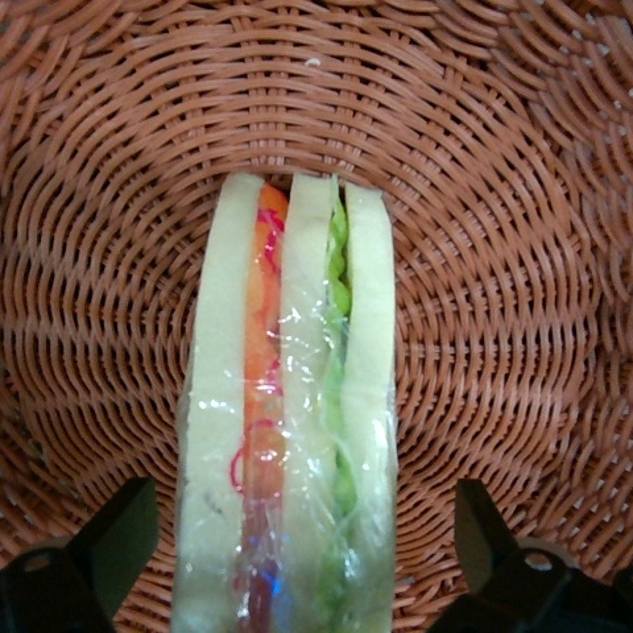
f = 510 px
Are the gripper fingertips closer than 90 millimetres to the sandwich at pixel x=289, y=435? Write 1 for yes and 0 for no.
1
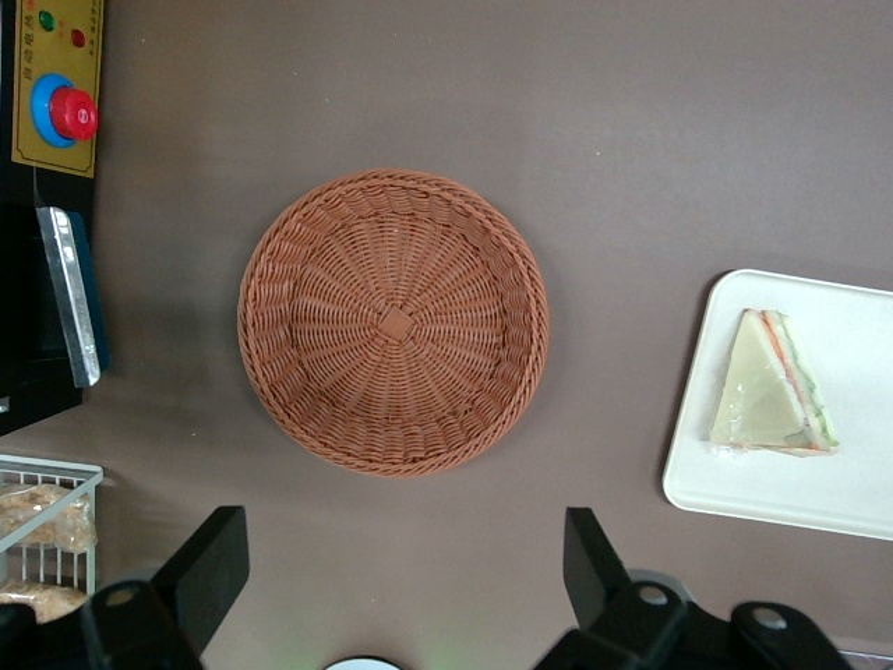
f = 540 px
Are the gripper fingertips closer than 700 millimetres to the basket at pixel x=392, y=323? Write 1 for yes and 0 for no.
1
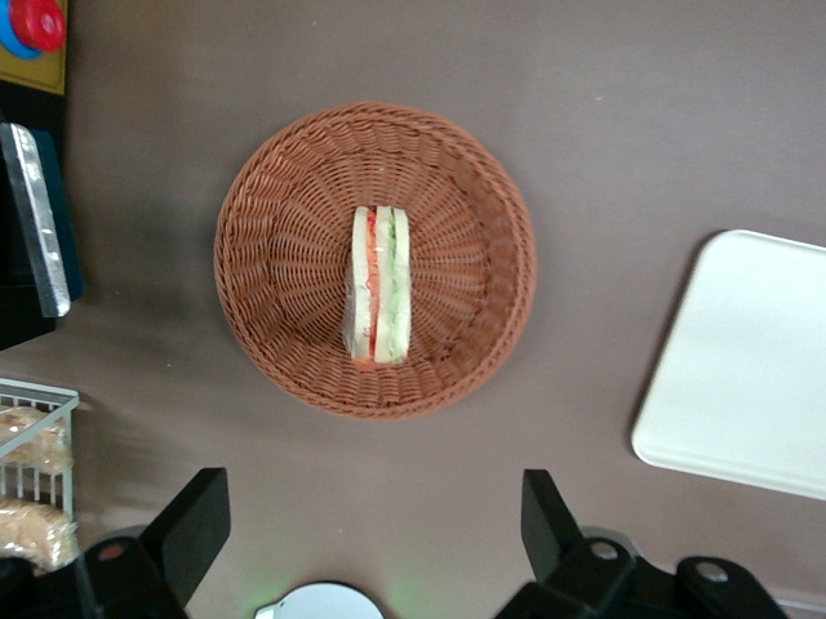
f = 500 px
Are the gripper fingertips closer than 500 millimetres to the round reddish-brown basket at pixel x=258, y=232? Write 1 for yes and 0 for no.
1
